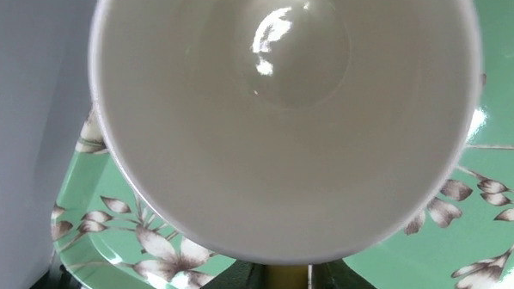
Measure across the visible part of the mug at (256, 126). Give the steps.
True span ≈ 7.9 cm
Edges: (102, 126), (468, 126)
Span in pixels = 468 - 102 = 366 px
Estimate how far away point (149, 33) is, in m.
0.09
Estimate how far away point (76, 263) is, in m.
0.22
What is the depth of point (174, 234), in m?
0.22
